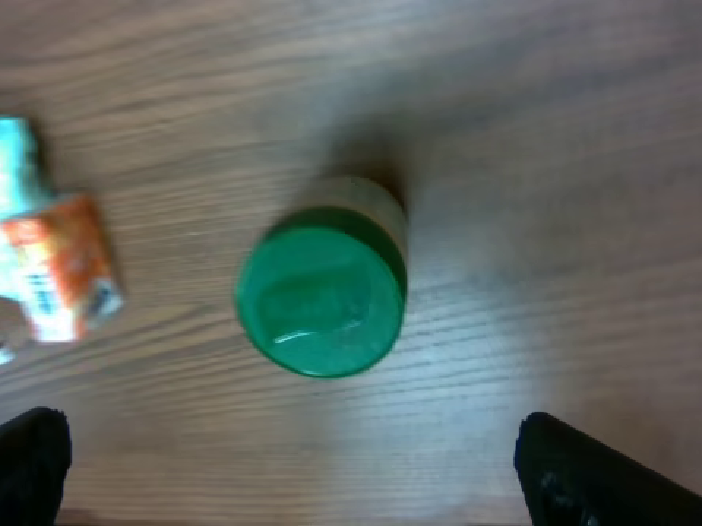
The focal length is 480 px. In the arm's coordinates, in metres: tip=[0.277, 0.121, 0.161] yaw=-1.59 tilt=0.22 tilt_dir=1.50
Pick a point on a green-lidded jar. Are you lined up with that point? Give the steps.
Green-lidded jar: at (319, 297)
Where the gripper would land: (344, 273)
Error right in the image ≈ -0.008 m
Error up in the image ≈ -0.009 m
Image right, in the arm's axes = (cos(yaw), sin(yaw)) = (cos(-1.59), sin(-1.59)) = (-0.019, -1.000)
Image up, in the arm's axes = (-sin(yaw), cos(yaw)) = (1.000, -0.019)
Move = error right × image right + error up × image up = -0.008 × (-0.019, -1.000) + (-0.009) × (1.000, -0.019) = (-0.009, 0.008) m
Target = tip + move = (0.277, 0.121) + (-0.009, 0.008) = (0.268, 0.129) m
Distance to move = √((-0.009)² + 0.008²) = 0.012 m
Lined up (within 0.02 m)? 0.012 < 0.02, so yes
